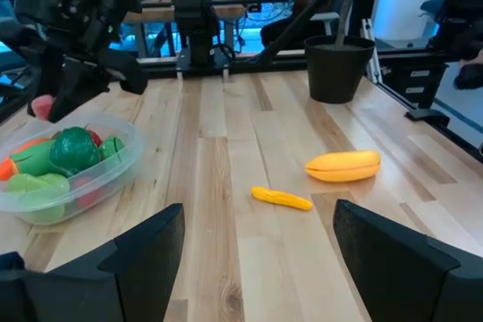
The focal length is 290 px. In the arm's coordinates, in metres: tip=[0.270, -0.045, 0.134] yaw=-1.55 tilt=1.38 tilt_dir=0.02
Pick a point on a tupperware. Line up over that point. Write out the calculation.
Tupperware: pixel (44, 207)
Going straight down, the gripper lands: below the picture
Offset right in the picture ≈ -0.188 m
Offset up in the picture ≈ 0.128 m
Picture right, in the arm's axes = (cos(yaw), sin(yaw)) = (cos(-1.55), sin(-1.55)) = (0.021, -1.000)
Picture up, in the arm's axes = (-sin(yaw), cos(yaw)) = (1.000, 0.021)
Move = offset right * picture right + offset up * picture up = -0.188 * (0.021, -1.000) + 0.128 * (1.000, 0.021) = (0.124, 0.191) m
New position = tip + move = (0.270, -0.045) + (0.124, 0.191) = (0.394, 0.146) m
Distance to move = sqrt(0.124^2 + 0.191^2) = 0.228 m
Lined up to begin with (within 0.02 m)? 0.228 >= 0.02, so no
